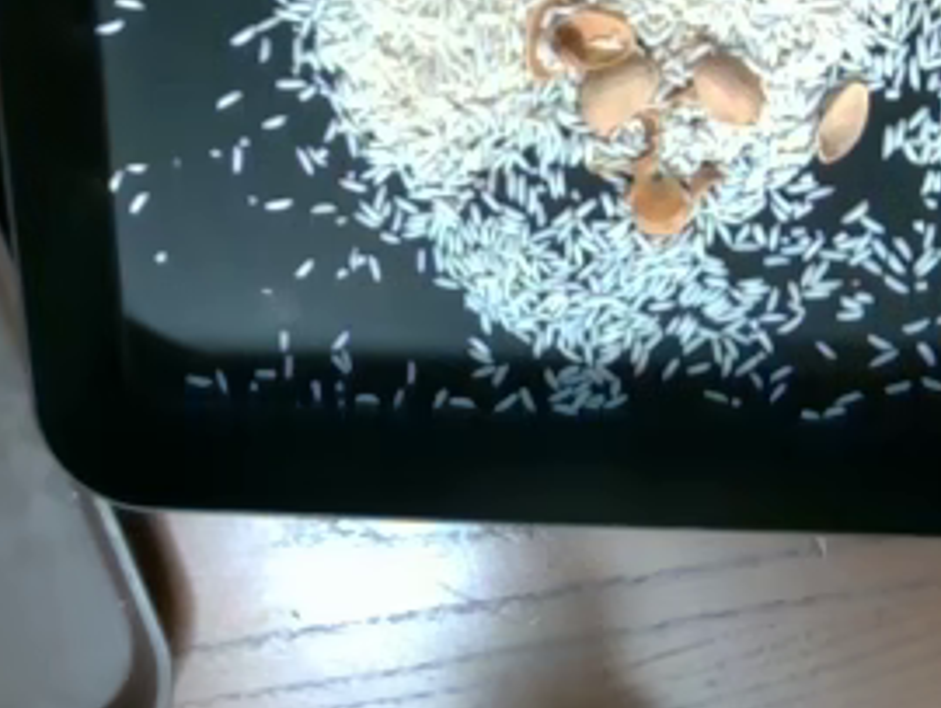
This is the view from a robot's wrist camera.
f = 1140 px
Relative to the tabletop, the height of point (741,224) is 0.000 metres.
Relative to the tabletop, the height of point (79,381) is 0.016 metres.
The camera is 0.268 metres above the tabletop.
